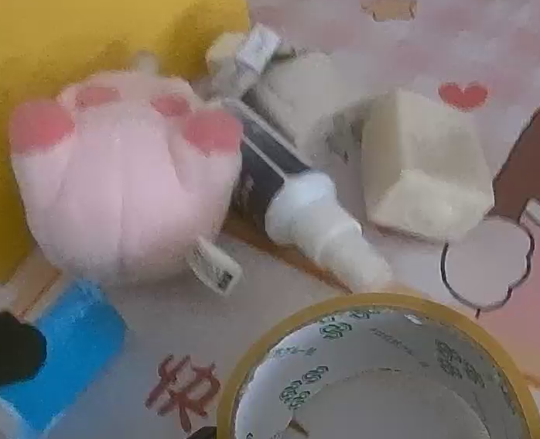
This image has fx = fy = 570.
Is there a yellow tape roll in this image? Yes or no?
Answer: Yes
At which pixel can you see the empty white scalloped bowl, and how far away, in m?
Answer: Empty white scalloped bowl not visible
